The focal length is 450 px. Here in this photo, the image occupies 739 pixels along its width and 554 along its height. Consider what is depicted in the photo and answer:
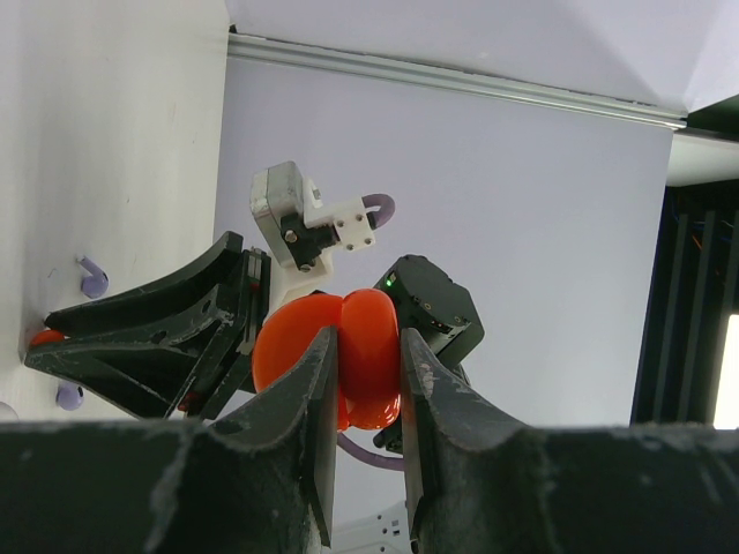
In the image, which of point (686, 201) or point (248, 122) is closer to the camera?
point (248, 122)

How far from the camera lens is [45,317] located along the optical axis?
25.8 cm

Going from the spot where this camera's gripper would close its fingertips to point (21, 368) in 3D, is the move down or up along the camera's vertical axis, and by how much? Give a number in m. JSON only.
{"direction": "down", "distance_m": 0.031}

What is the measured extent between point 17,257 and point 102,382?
79mm

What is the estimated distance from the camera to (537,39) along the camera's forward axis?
0.736m

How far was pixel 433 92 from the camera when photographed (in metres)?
0.870

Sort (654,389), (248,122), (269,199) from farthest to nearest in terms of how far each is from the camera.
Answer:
(654,389) > (248,122) > (269,199)

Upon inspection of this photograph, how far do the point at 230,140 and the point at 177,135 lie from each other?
32.6 centimetres

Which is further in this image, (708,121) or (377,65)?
(708,121)

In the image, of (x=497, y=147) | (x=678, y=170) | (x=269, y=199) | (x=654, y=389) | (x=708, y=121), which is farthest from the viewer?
(x=654, y=389)

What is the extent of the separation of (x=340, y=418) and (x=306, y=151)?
75.9cm

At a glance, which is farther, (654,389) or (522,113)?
(654,389)

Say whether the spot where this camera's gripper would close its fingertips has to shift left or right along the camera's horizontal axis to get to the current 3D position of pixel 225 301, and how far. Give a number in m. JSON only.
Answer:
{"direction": "left", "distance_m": 0.073}

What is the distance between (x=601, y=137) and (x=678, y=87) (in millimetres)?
156

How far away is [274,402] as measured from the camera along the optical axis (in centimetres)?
8.5

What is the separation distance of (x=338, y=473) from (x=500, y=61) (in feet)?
2.718

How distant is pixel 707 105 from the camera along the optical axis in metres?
0.931

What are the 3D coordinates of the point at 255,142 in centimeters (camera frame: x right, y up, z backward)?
(-22.1, 24.3, -81.9)

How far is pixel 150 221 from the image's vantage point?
1.414ft

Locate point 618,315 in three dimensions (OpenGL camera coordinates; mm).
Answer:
(528, -87, -977)

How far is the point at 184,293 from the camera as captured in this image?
26.2 centimetres

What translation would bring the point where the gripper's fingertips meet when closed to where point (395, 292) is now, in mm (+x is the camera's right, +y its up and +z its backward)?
(13, 10, -102)

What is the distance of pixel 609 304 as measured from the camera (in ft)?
3.189

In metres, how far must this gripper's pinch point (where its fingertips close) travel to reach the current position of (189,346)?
0.127

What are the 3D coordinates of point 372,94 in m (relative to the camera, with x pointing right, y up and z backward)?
(-0.008, 0.345, -0.851)

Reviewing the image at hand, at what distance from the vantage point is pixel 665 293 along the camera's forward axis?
2078 millimetres

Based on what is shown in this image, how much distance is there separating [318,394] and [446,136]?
85.8 cm
